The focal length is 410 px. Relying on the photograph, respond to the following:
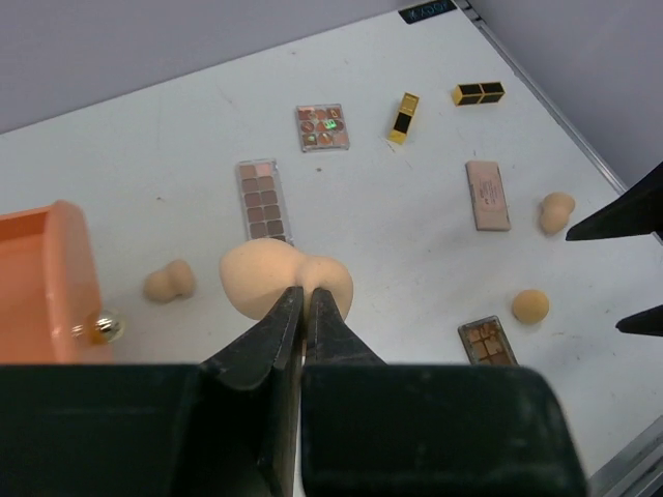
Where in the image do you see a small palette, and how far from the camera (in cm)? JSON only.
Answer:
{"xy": [321, 126], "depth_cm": 56.9}

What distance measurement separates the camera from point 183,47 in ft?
1.754

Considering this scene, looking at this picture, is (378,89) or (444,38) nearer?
(378,89)

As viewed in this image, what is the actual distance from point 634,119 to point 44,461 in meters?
0.778

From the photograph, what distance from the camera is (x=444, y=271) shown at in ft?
1.708

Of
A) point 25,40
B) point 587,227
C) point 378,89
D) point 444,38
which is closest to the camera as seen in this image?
point 587,227

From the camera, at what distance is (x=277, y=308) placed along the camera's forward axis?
0.391 feet

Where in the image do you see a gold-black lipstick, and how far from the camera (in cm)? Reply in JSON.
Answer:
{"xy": [403, 117], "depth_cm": 57.3}

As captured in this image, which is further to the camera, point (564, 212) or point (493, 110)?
point (493, 110)

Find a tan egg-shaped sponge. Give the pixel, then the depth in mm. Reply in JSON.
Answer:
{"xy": [280, 278], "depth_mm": 149}

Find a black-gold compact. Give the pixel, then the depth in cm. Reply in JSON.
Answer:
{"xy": [479, 93], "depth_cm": 60.9}

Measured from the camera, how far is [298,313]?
118 mm

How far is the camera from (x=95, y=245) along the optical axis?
1.552ft

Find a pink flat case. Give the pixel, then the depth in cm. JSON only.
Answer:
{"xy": [487, 195], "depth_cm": 56.1}

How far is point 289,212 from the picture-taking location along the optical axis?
0.521 metres

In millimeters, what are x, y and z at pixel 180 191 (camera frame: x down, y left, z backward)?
(-78, 180, -512)

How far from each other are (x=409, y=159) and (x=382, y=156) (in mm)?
39

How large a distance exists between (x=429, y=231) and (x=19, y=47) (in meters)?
0.515

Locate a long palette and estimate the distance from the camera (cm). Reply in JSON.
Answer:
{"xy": [261, 197], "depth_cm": 52.0}

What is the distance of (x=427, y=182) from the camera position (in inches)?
22.24

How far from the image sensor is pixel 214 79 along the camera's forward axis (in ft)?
1.901

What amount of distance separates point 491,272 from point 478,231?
0.194ft

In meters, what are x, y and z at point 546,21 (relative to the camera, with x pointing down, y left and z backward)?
(-0.374, -0.360, -0.650)
